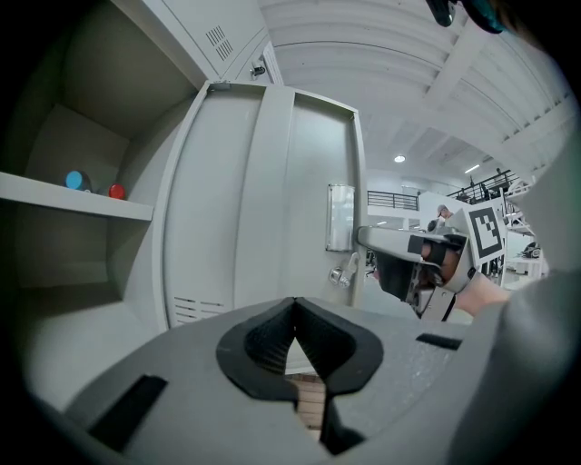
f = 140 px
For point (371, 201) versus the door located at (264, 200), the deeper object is point (371, 201).
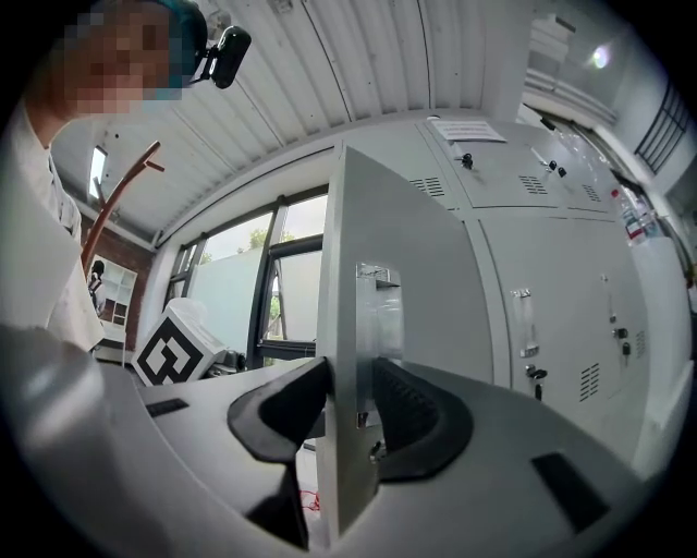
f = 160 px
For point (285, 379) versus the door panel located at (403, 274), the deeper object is the door panel located at (403, 274).
